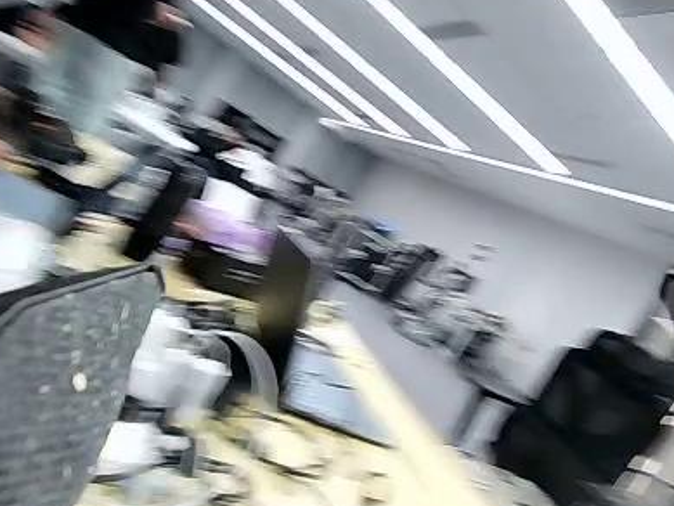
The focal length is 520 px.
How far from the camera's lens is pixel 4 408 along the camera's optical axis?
0.067m

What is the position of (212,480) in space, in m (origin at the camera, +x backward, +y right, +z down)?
(-0.538, -0.122, 0.227)

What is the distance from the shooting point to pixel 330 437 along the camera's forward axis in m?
0.830

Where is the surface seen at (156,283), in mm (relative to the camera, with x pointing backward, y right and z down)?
(-96, -31, 5)

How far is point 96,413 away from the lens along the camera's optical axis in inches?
3.22

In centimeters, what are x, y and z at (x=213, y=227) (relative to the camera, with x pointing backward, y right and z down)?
(-117.5, -25.9, -5.3)

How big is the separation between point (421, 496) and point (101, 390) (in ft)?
2.752

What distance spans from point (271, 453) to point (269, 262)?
0.404m

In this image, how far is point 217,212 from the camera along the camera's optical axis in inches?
47.22

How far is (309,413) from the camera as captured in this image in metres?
0.837

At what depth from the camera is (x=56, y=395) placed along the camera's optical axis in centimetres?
7.5

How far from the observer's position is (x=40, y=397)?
0.073 meters

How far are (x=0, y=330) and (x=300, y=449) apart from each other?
72.3cm

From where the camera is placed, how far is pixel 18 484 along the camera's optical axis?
0.228ft

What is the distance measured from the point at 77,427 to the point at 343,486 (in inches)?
26.98

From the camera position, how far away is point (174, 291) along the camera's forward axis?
1065mm
